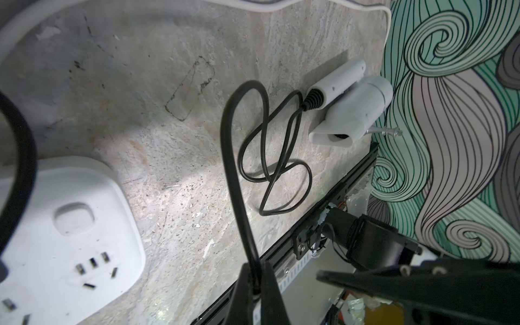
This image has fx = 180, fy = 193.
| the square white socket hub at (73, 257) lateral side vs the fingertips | Left. |
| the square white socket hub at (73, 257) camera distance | 0.11 m. |
